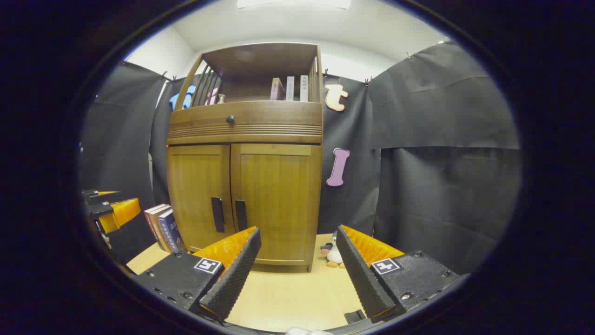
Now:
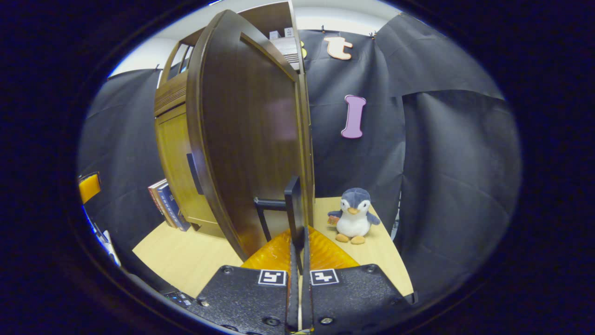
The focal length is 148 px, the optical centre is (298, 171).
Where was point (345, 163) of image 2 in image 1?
[326, 206]
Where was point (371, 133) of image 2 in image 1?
[350, 181]
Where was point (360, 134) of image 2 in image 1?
[341, 182]
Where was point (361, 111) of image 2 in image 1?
[344, 163]
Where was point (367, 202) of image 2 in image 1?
hidden
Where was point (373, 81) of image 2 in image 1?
[359, 133]
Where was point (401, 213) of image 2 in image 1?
hidden
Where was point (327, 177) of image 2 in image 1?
hidden
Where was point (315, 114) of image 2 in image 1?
hidden
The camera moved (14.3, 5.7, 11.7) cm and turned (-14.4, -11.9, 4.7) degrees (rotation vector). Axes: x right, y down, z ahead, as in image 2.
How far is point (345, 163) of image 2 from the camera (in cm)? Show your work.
In image 1: (326, 206)
Lens distortion: small
Without the rotation = (326, 206) rotated by (14.4, 11.9, -4.7) degrees = (360, 165)
Parallax in x = 360 − 345 = 15 px
Pixels from centre = 360 − 298 = 62 px
Depth = (focal length × move right − pixels from centre × move ahead) / parallax = (148 × 14.3 − 62 × 11.7) / 15 = (2116.4 − 725.4) / 15 = 1391 / 15 = 92.7 cm
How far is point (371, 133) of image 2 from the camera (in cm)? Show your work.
In image 1: (350, 181)
Lens distortion: too large to triangulate
Depth by eye ≈ 83.4 cm
